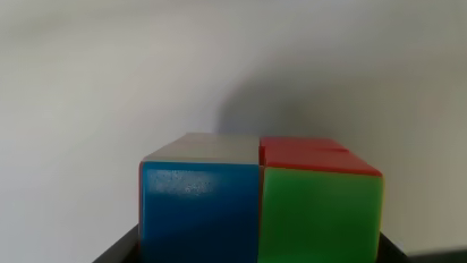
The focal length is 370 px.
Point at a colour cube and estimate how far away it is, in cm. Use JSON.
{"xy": [262, 205], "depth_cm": 8.1}
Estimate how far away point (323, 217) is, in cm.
8.1
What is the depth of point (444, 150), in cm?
15.3
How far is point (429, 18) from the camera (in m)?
0.16
